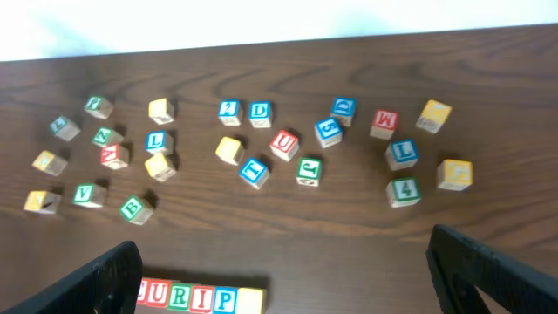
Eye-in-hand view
Measured from the camera, the farther of the point at (448, 199) and the point at (82, 149) is the point at (82, 149).
The nearer to the camera, of the point at (180, 196) and the point at (356, 221), is the point at (356, 221).
The distance of the point at (543, 84) from the point at (455, 198) is about 9.0 inches.
The point at (376, 23) sits deeper in the scene than the point at (455, 198), by 4.5 inches.
The point at (543, 84) lies at roughly 16.3 inches from the camera.
The vector from the point at (82, 149) to the point at (180, 196) has a length of 9.1 inches.
